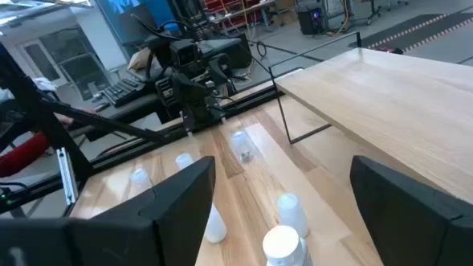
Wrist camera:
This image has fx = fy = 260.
<question>Would an on-camera flash light the small bottle at (286, 249) more strongly than the white bottle at (214, 234)?</question>
<answer>yes</answer>
<question>If a portrait-mode effect kept the foreground crisp and blurred the background, which of the white bottle at (214, 234) or the small bottle at (286, 249) would end up blurrier?</question>
<answer>the white bottle</answer>
<question>Suppose the small bottle at (286, 249) leans over sideways onto the white bottle at (214, 234). Which side of the small bottle at (286, 249) should be propped, right or left, camera's view?</question>
<answer>left</answer>
<question>Which side of the white bottle at (214, 234) needs a block so the small bottle at (286, 249) can't slide sideways into it, left or right, from the camera's view?</question>
<answer>right</answer>
